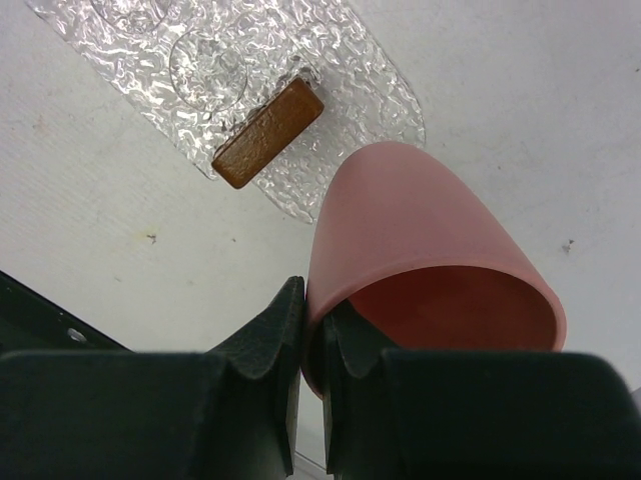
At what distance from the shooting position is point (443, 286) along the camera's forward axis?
16.5cm

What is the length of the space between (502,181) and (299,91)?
6.88 inches

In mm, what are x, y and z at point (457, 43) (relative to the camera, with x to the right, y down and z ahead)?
(85, -119, 238)

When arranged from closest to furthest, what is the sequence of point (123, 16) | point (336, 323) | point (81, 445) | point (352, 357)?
point (81, 445)
point (352, 357)
point (336, 323)
point (123, 16)

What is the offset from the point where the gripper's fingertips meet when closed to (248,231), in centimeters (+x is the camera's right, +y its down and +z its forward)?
(-4.9, -2.4, 14.3)

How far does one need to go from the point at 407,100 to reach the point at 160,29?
156 millimetres

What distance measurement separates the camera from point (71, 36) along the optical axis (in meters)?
0.234

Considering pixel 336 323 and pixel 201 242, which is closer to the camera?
pixel 336 323

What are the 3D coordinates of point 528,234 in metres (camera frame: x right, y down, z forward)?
(0.158, -0.003, 0.296)

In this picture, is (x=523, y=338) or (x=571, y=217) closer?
(x=523, y=338)

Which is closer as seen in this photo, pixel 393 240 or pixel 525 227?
pixel 393 240

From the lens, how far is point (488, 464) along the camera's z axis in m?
0.028

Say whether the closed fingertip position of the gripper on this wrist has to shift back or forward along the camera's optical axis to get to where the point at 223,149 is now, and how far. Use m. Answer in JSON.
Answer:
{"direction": "forward", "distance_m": 0.034}

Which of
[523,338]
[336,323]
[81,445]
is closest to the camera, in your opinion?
[81,445]

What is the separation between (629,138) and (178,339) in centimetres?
37.3

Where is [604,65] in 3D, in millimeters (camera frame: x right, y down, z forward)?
(179, -109, 244)

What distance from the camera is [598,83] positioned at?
0.249 meters

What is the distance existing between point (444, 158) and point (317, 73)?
102 millimetres

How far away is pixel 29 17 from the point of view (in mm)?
230

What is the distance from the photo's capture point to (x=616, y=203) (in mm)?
285

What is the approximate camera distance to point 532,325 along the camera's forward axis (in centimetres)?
12.7

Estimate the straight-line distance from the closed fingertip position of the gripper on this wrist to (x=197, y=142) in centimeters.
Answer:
15.8

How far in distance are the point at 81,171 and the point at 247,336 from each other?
9.66 inches

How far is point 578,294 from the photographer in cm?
32.0

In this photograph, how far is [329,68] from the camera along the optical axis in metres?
0.244

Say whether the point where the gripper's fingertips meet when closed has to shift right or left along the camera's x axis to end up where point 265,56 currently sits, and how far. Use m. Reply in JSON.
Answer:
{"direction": "left", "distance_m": 0.029}

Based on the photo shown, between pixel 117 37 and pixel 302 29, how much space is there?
0.111 metres
